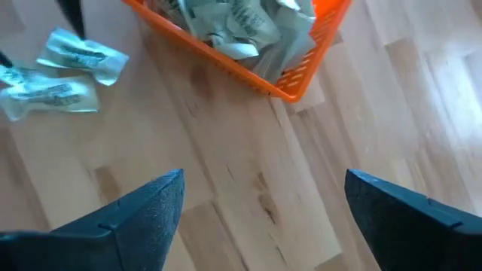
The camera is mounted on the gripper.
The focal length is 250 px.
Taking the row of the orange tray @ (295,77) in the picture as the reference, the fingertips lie below it.
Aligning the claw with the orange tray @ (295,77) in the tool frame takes 3cm to the right and 3cm up.
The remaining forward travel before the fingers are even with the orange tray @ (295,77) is 11cm.
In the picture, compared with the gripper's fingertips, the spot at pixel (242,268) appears lower.
